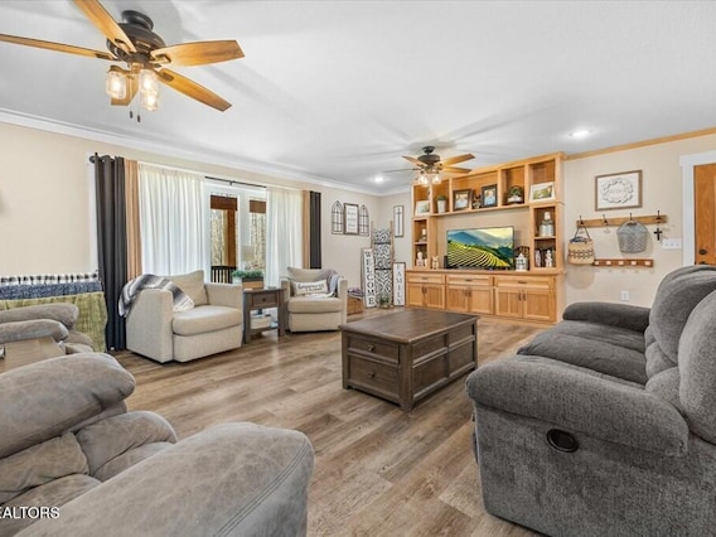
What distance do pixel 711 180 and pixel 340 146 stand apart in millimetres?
4268

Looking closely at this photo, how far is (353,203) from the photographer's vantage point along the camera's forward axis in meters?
6.65

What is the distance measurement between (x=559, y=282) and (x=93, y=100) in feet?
18.5

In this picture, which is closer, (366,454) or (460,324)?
(366,454)

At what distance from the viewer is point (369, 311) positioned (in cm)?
611

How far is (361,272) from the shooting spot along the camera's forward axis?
22.2 ft

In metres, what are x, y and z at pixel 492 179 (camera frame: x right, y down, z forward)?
(2.17, -1.44, 5.68)

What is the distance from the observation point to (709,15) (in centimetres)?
208

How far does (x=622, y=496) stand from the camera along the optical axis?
1073 millimetres

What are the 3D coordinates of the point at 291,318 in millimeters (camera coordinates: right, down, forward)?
(-857, 640, 4395)

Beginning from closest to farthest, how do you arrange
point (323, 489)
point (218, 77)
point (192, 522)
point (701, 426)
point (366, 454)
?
point (192, 522) → point (701, 426) → point (323, 489) → point (366, 454) → point (218, 77)

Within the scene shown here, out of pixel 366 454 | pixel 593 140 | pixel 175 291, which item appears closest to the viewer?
pixel 366 454

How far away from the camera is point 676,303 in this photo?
1.47m

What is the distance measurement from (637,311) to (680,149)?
3.17 m

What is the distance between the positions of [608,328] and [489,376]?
1.63 m

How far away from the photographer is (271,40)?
2.18 m

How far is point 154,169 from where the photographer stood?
3.93 meters

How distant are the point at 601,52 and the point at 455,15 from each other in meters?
1.16

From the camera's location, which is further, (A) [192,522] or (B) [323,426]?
(B) [323,426]

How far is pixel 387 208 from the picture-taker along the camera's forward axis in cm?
718

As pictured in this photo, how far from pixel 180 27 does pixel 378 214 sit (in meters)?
5.44

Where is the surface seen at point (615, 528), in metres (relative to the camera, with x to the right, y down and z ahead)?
(0.79, 0.80, 1.09)

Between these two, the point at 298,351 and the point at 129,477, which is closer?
the point at 129,477
